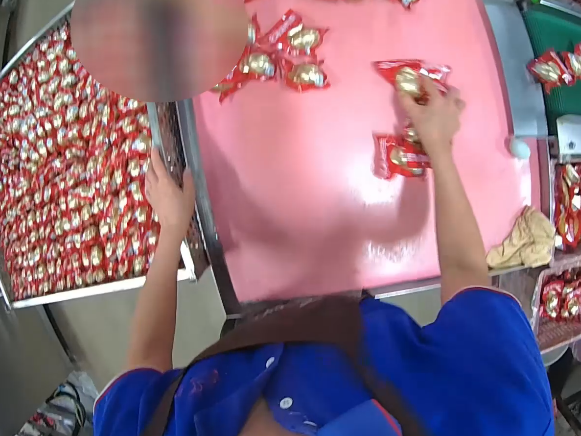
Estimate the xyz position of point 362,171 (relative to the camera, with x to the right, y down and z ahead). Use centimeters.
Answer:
(14.1, -9.3, 58.5)

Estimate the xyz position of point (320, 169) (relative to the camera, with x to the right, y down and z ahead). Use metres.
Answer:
(0.058, -0.097, 0.591)

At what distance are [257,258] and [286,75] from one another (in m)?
0.386

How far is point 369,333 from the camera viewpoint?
10.20 inches

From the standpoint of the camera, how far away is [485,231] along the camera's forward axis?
0.583m

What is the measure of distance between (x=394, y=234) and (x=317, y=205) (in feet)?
0.566

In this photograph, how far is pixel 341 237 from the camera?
607mm

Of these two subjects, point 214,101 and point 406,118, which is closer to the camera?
point 406,118

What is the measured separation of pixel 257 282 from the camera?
25.94 inches

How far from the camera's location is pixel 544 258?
534 millimetres

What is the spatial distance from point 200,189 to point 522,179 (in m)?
0.729

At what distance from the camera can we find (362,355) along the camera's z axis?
22.2cm

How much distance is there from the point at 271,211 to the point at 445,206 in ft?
1.105

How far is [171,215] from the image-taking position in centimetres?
49.8

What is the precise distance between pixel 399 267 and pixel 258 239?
1.014 feet

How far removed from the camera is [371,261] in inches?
24.16

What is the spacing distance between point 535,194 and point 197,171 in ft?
2.568

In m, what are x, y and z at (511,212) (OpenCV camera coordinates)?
(0.506, -0.027, 0.561)

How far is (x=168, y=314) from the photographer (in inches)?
16.98
